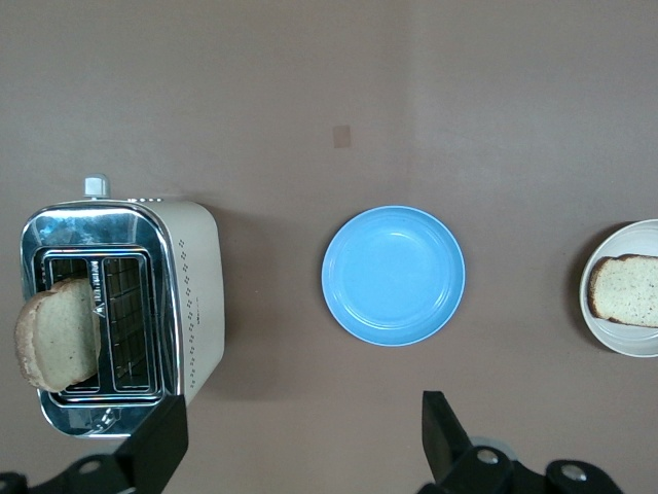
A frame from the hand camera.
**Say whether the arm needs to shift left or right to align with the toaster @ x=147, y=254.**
left

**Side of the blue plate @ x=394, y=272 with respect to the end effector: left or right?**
right

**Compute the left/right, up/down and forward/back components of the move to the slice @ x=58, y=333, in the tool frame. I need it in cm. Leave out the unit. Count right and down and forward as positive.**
[-25.3, 3.5, 21.1]

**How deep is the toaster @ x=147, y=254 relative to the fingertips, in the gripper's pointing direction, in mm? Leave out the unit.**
228

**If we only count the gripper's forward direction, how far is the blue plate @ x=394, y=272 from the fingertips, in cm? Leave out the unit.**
40.1

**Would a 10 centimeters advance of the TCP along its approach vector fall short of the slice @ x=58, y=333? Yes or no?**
Yes

